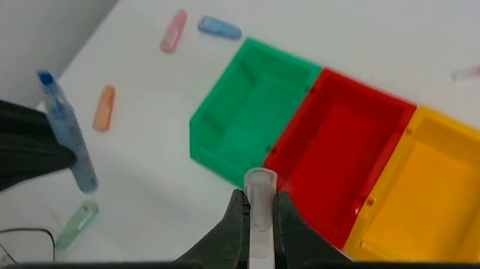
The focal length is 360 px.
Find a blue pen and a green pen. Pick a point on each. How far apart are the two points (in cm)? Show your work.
Blue pen: at (62, 120), depth ≈ 16.0 cm
Green pen: at (86, 211), depth ≈ 54.4 cm
Gap in the image plane ≈ 21.6 cm
Depth gap = 54.4 − 16.0 = 38.4 cm
Total distance = √(gap in the image plane² + depth gap²) = √(21.6² + 38.4²) = 44.1 cm
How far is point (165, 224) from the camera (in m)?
0.512
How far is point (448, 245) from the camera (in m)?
0.405
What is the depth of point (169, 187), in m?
0.531
